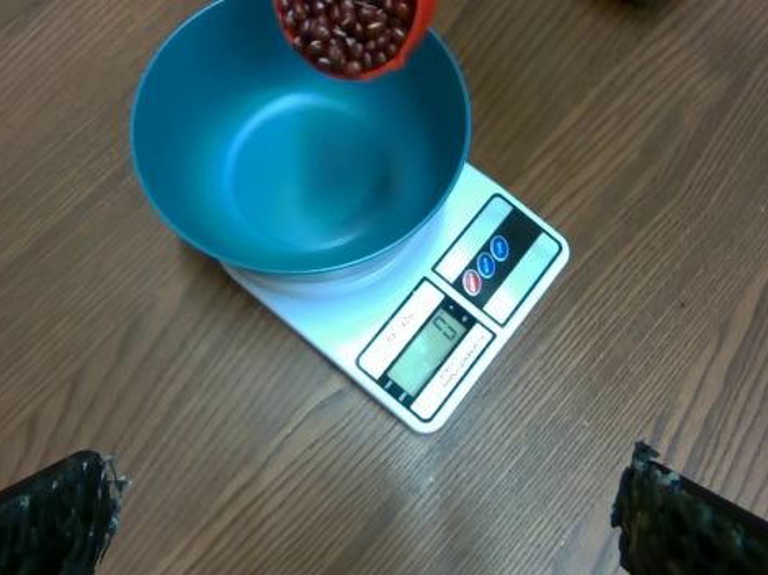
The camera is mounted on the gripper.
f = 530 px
gripper has to go left to reach the white scale at (410, 317)? (Y/N)
=> N
The gripper should point straight at the blue bowl at (298, 164). How far must it move in each in-plane direction, in centimetres?
=> It needs 4.4 cm left and 0.3 cm up.
Approach-axis distance from fingertips to the white scale at (410, 317), please. [centimetres]
=> 20.4 cm or so.
How far forward, along the gripper's axis, is the blue bowl at (298, 164) from the tips of the jaws, in centimetres?
=> 25.0 cm ahead.
